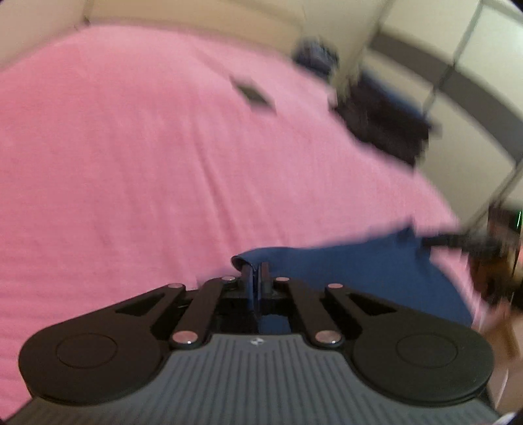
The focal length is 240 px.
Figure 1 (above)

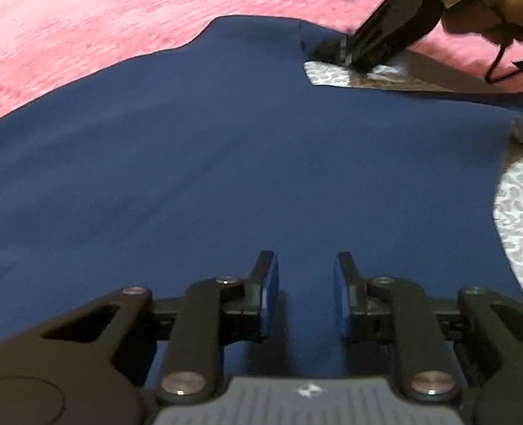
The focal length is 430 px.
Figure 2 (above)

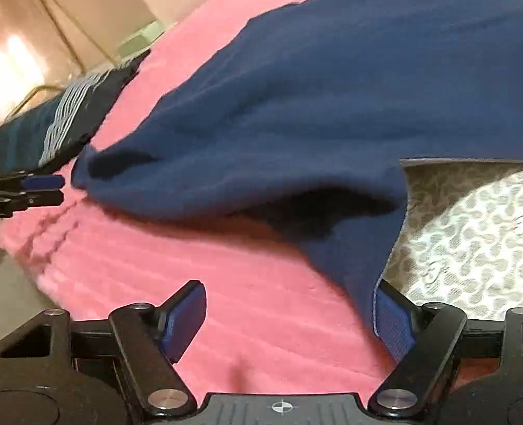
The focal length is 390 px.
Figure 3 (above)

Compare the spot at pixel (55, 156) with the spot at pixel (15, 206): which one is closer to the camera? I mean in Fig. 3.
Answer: The spot at pixel (15, 206)
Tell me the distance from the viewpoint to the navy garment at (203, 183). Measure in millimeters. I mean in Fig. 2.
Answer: 243 mm
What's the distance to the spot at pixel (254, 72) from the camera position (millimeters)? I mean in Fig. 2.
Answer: 327 mm
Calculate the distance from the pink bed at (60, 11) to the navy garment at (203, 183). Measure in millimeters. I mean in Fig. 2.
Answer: 521 mm
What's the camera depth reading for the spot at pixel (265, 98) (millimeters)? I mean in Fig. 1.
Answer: 623 mm
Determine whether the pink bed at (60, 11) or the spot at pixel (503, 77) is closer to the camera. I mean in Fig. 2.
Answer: The spot at pixel (503, 77)
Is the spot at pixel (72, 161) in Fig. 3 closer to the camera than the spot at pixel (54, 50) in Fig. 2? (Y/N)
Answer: N
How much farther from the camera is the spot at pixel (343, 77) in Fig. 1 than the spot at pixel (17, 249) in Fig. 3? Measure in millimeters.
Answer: 1473 mm
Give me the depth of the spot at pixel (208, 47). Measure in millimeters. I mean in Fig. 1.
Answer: 866 mm
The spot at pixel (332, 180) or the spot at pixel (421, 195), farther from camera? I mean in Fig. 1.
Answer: The spot at pixel (421, 195)
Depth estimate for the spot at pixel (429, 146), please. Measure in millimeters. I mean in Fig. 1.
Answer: 1430 mm
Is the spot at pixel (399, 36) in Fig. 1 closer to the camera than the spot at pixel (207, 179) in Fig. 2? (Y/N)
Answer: N
